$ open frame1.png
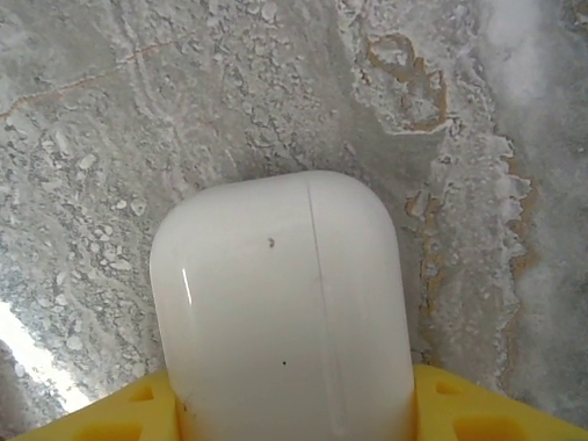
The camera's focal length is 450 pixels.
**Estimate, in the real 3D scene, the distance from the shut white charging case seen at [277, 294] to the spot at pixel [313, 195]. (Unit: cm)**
1.7 centimetres

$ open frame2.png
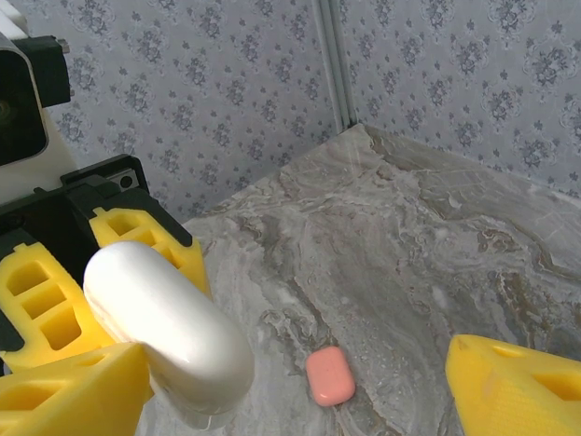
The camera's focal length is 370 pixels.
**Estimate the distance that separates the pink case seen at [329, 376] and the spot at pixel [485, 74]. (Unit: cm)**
48.4 centimetres

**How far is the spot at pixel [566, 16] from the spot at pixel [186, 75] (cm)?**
56.4 centimetres

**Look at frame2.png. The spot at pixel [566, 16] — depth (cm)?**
42.1 centimetres

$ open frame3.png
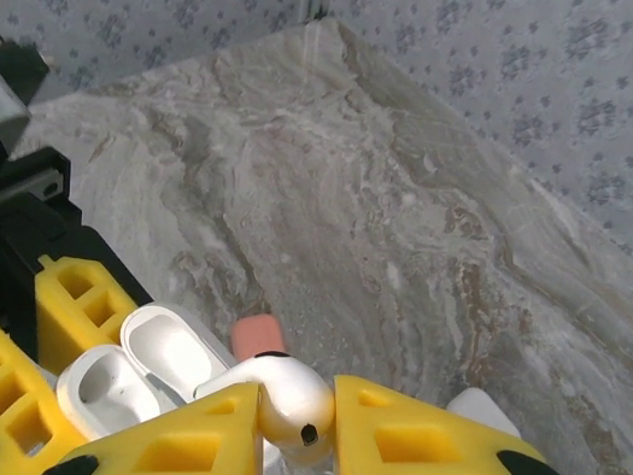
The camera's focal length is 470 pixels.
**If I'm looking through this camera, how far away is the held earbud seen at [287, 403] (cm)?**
8.4 centimetres

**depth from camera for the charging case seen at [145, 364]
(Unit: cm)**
13.4 centimetres

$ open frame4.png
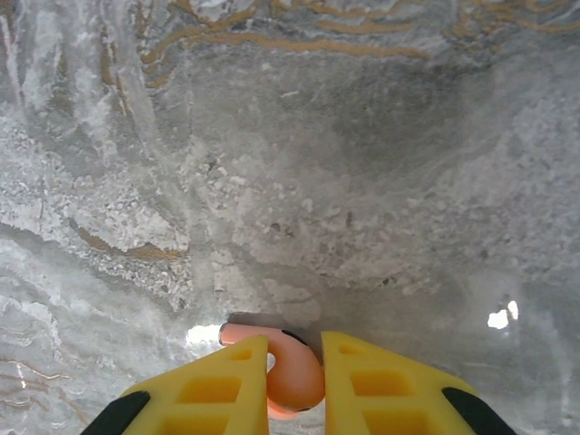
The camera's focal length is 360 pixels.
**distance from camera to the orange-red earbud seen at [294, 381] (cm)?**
8.6 centimetres

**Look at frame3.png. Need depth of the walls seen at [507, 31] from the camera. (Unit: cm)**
57.8 centimetres

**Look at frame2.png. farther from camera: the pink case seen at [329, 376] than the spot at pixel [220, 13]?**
nope

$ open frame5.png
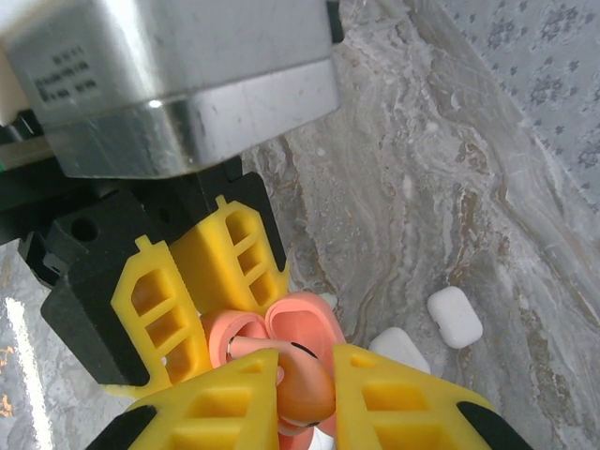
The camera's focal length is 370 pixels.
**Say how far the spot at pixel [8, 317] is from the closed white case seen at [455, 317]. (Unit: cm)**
40.6 centimetres

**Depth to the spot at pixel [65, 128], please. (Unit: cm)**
5.8 centimetres

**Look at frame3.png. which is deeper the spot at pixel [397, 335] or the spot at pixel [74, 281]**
the spot at pixel [397, 335]

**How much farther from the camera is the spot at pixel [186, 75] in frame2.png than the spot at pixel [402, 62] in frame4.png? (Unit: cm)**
58.5 centimetres

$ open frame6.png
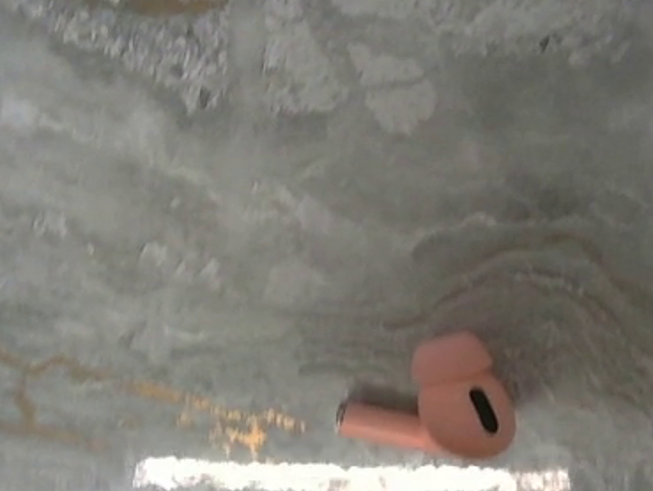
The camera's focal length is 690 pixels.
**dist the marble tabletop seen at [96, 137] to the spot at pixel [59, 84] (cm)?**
1.2 centimetres

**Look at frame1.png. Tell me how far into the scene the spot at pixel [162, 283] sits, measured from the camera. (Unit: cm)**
7.7 centimetres

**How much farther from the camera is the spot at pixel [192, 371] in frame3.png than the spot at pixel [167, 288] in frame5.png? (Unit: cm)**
3.0 centimetres

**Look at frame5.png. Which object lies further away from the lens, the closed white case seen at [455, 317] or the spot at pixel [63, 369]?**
the closed white case seen at [455, 317]

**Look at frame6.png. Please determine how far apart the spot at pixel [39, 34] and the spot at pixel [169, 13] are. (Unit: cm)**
2.6 centimetres

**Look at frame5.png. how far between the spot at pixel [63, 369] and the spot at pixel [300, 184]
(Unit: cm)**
28.1 centimetres

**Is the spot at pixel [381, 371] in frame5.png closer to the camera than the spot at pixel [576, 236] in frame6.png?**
yep

